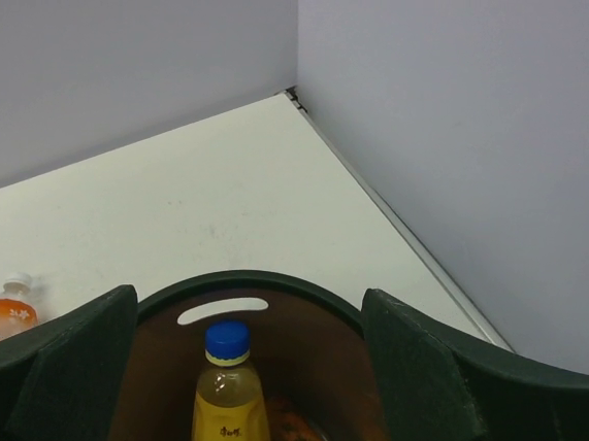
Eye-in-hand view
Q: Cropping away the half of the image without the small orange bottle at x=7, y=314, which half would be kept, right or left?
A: left
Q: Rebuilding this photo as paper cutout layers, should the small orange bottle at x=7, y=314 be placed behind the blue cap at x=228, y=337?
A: yes
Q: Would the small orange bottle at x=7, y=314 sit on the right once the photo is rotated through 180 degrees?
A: yes
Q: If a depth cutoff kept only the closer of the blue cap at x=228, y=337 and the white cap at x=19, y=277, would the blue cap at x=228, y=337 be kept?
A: yes
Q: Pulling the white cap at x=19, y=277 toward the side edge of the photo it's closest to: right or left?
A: left
